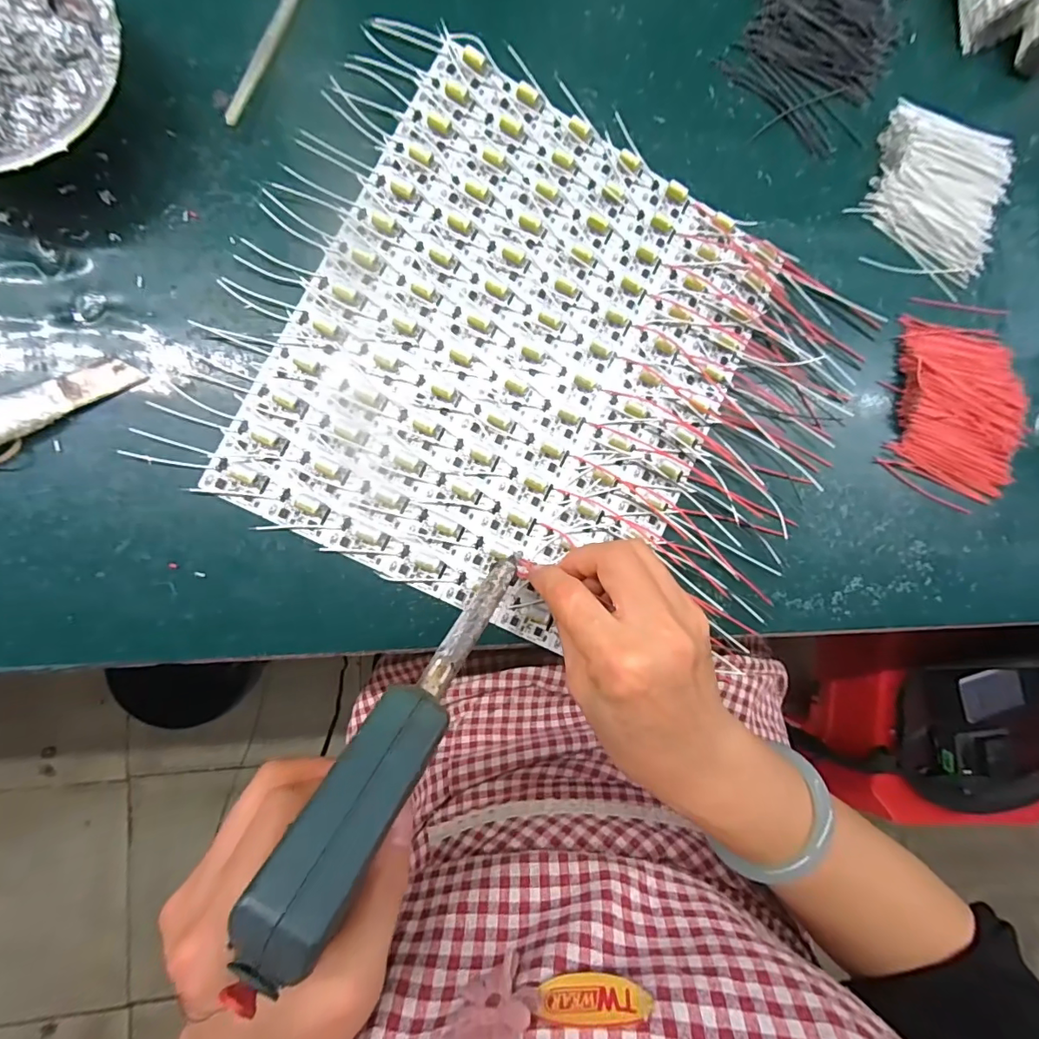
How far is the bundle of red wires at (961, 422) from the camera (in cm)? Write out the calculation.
Endpoints: (974, 330), (946, 505)
Actual size: about 11.8 cm
Apparent size = sqrt((974 - 946)^2 + (505 - 330)^2) = 177 px
Focal length: about 500 px
Depth = focal length * actual size / apparent size = 500 * 11.8 / 177 = 33.3 cm
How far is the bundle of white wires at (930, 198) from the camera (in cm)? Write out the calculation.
Endpoints: (953, 120), (890, 271)
Actual size: about 11.0 cm
Apparent size = sqrt((953 - 890)^2 + (271 - 120)^2) = 164 px
Depth = focal length * actual size / apparent size = 500 * 11.0 / 164 = 33.5 cm
